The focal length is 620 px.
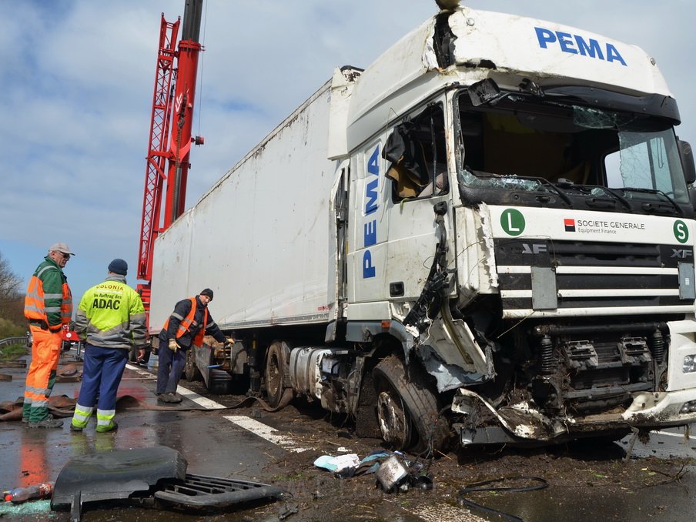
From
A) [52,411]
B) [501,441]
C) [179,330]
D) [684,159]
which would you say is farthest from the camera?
[179,330]

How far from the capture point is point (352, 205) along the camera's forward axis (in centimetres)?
593

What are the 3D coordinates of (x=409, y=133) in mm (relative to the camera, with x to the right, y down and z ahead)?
(476, -977, 4732)

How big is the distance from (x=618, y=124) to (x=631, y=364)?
1.92 metres

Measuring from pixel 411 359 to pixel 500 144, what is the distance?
192 cm

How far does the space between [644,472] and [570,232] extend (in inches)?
73.4

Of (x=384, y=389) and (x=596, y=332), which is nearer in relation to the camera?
(x=596, y=332)

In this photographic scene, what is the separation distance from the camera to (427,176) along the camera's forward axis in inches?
185

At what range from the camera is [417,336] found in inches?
180

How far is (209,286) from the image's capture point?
1142cm

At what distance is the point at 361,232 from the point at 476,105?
1.76 m

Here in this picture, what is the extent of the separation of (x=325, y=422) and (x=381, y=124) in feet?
11.6

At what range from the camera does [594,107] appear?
475 centimetres

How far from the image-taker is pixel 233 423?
713cm

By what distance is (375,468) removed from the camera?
439cm

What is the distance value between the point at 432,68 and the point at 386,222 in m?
1.30

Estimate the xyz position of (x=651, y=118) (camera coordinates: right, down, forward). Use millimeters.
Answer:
(2489, -1164, 5010)

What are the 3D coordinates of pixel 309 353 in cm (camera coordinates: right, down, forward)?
(-44, 106, 710)

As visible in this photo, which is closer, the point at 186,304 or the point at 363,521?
the point at 363,521

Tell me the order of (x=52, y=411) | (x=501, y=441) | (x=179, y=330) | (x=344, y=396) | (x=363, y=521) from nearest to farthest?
(x=363, y=521) → (x=501, y=441) → (x=344, y=396) → (x=52, y=411) → (x=179, y=330)

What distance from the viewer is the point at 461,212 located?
4.17m

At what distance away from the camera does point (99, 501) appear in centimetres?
382
